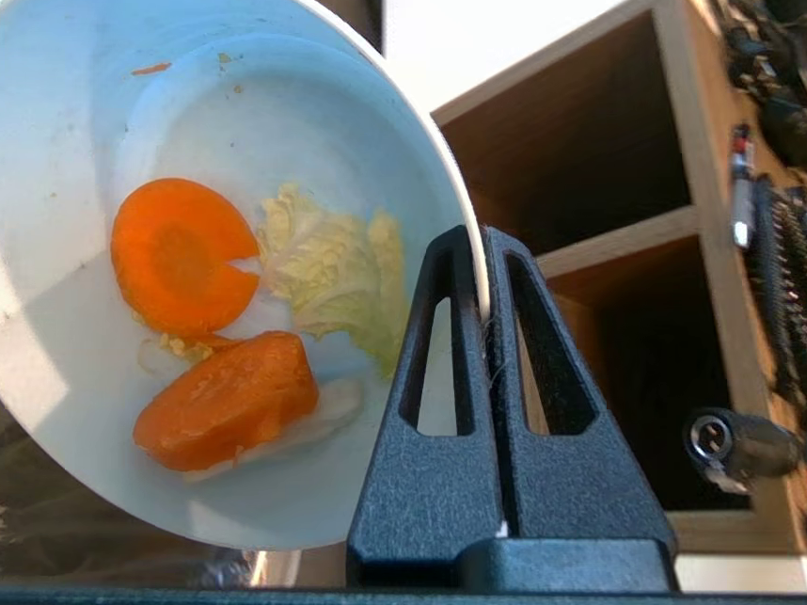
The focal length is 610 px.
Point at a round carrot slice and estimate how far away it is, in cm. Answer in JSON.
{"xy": [181, 231], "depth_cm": 15.6}
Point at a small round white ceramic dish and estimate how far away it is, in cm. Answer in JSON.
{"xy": [151, 65], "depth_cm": 13.7}
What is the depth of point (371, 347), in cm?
15.3
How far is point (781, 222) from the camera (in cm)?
40.1
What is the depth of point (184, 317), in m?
0.157
